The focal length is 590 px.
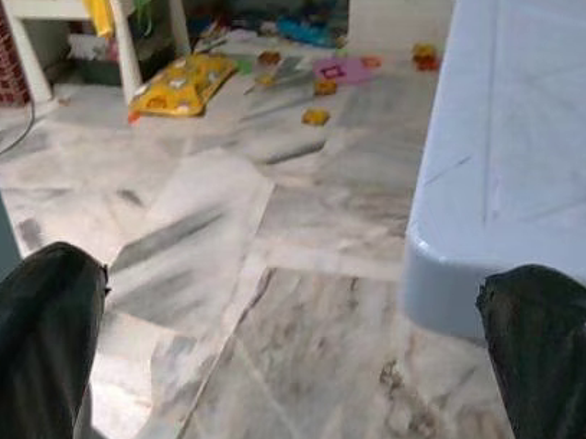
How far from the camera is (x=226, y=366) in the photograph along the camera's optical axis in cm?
106.7

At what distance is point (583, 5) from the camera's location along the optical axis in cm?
47.7

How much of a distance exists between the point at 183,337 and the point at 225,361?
108 mm

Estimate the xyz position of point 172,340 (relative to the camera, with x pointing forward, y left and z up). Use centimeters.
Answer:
(111.6, 23.8, -24.2)

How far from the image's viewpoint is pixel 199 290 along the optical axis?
1.223 meters

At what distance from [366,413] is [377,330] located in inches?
7.41

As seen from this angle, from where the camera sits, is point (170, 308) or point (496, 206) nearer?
point (496, 206)

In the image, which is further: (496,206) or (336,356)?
(336,356)

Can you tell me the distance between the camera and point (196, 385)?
40.72 inches

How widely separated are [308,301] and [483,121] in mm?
884

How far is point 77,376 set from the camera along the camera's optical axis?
84 mm

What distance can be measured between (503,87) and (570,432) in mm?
322

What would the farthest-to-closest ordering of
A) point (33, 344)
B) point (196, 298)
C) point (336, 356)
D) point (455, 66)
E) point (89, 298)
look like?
point (196, 298), point (336, 356), point (455, 66), point (89, 298), point (33, 344)

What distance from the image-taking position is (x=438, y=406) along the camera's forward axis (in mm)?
988

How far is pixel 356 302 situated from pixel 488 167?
0.902m

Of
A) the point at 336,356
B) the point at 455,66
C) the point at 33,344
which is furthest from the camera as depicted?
the point at 336,356

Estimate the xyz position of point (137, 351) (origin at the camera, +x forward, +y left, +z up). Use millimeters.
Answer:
(1095, 303, -261)

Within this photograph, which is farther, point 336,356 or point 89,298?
point 336,356

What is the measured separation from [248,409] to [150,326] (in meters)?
0.287

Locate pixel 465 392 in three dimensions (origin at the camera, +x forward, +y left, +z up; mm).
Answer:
(1010, -300, -303)

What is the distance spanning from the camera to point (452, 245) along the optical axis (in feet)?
0.839

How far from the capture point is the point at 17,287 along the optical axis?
7.7cm

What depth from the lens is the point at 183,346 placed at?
1.106 m
